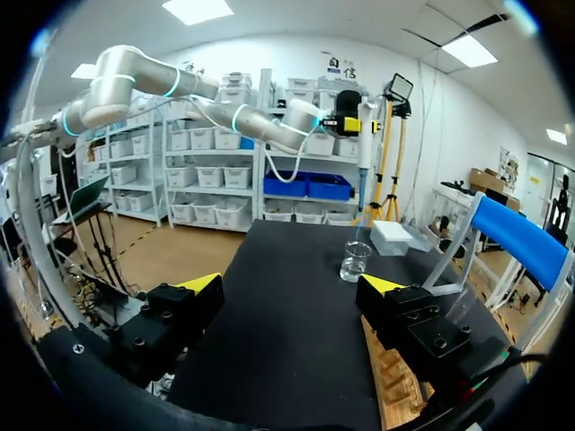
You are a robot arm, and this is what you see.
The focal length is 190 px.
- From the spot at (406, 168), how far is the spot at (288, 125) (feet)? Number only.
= 7.5
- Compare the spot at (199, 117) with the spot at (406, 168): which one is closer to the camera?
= spot at (199, 117)
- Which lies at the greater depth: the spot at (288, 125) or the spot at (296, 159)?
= spot at (296, 159)
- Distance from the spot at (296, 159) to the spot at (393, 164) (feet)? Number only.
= 4.2
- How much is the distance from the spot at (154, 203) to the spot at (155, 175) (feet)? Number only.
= 1.7
